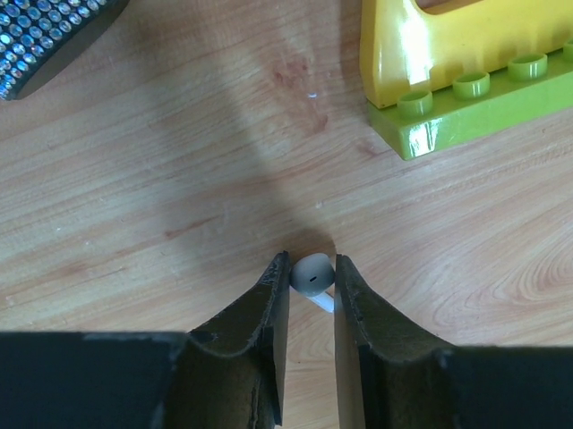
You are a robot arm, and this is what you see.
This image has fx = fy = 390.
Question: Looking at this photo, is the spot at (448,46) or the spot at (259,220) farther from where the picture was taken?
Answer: The spot at (259,220).

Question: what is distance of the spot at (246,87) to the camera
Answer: ~0.119 m.

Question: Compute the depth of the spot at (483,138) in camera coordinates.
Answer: ~0.133 m.

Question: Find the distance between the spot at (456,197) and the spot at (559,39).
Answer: ~0.061 m.

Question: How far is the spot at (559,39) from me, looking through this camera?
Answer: ~0.102 m.

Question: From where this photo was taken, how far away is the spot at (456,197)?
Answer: ~0.145 m.

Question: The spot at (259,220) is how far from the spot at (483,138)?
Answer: ~0.086 m.

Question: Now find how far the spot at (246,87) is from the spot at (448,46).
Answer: ~0.059 m.

